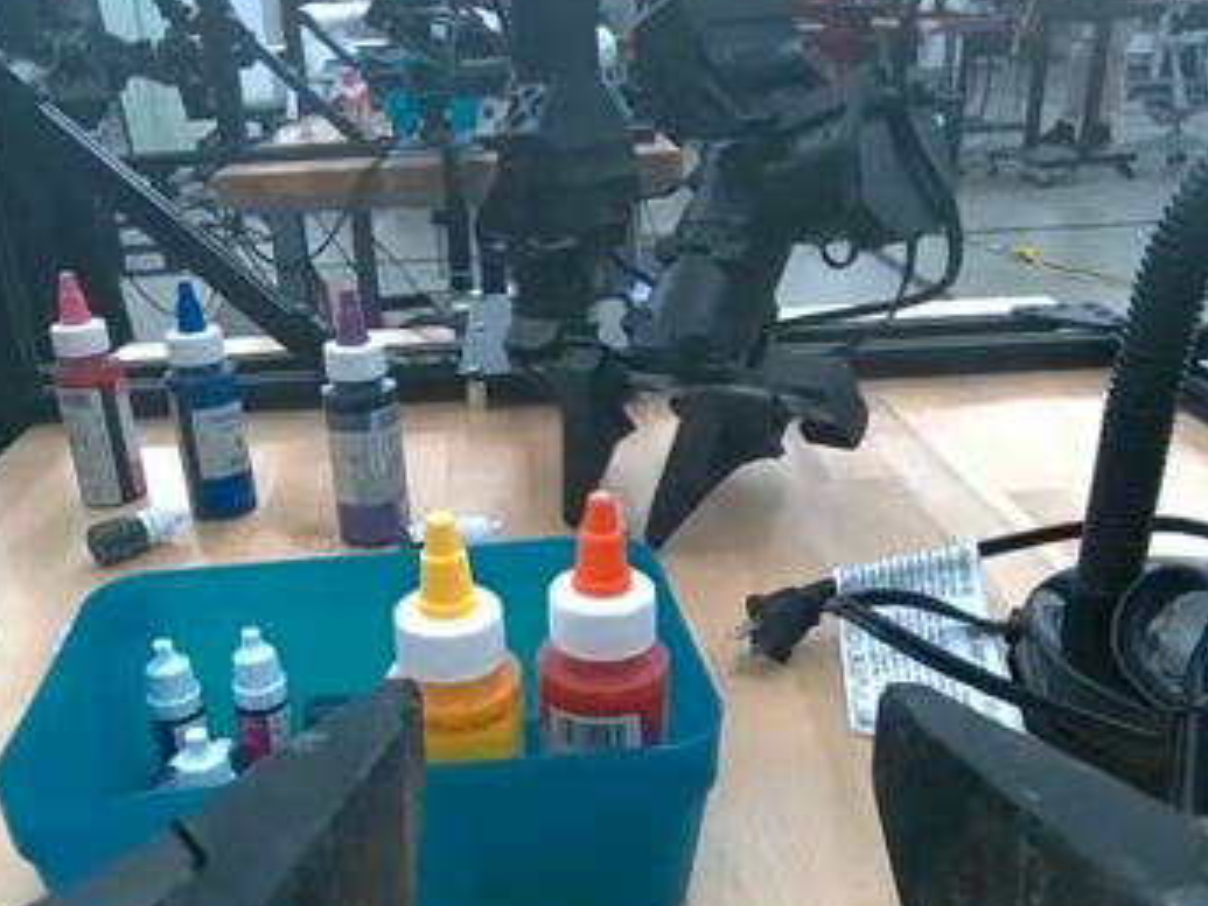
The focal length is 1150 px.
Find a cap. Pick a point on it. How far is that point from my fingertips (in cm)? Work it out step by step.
Where the fingertips would meet: at (657, 774), depth ≈ 10.9 cm
Cap: at (449, 627), depth ≈ 26.9 cm
Forward = object depth - fingertip depth = 26.9 - 10.9 = 16.0 cm
Right of the fingertips ≈ -3.3 cm
Down from the fingertips ≈ -0.7 cm
Total distance = sqrt(forward^2 + right^2 + down^2) = sqrt(16.0^2 + (-3.3)^2 + (-0.7)^2) = 16.4 cm
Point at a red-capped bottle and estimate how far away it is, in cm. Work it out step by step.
Location: (604, 659)
Edges: (605, 491), (605, 750)
Apparent size = 750 - 491 = 259 px
Actual size ≈ 6.4 cm
Distance = focal length * actual size / apparent size = 1150 * 6.4 / 259 = 28.4 cm
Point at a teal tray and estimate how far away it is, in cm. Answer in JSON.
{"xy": [558, 834], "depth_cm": 27.9}
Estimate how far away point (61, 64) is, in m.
0.70
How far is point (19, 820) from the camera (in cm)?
27.4
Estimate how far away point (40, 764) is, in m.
0.30
